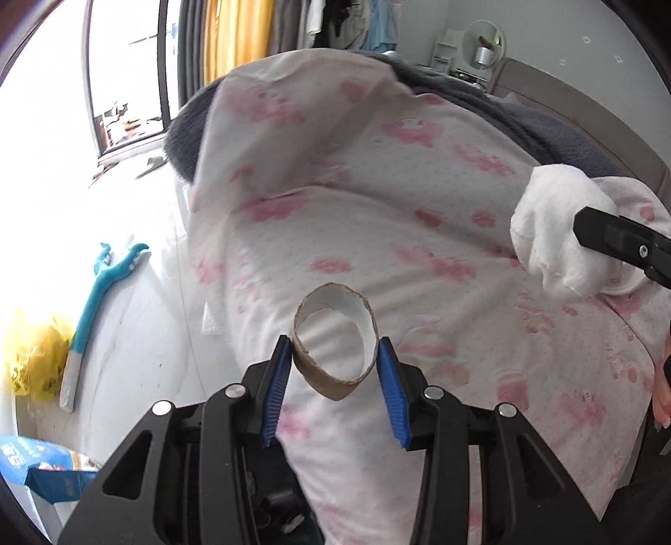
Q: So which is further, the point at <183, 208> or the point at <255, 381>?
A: the point at <183, 208>
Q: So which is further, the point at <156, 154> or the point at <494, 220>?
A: the point at <156, 154>
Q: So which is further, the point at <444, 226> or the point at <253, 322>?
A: the point at <444, 226>
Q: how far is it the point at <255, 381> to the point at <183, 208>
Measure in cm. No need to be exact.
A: 109 cm
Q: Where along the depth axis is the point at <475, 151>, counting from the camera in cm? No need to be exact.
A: 23 cm
